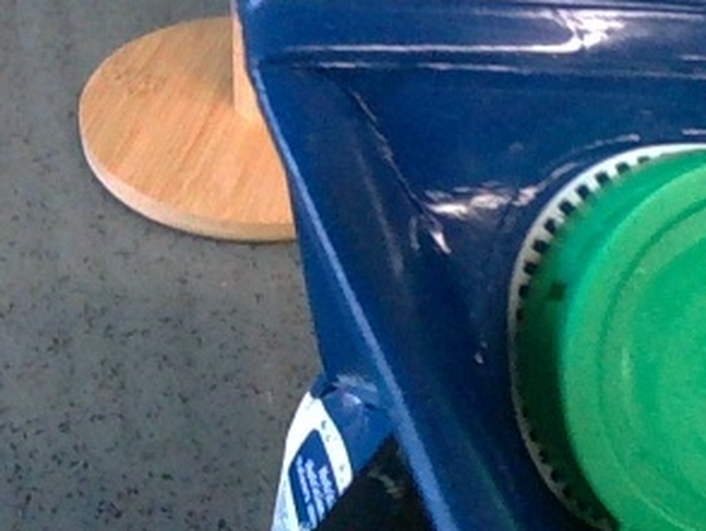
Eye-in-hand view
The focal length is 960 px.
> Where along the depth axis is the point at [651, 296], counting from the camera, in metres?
0.061 metres
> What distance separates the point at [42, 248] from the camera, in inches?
12.3 inches
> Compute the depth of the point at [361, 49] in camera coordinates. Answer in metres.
0.066 metres
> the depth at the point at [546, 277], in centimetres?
6.6 centimetres
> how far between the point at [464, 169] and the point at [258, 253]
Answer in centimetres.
25.2 centimetres
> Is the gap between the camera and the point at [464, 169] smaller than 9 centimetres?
yes
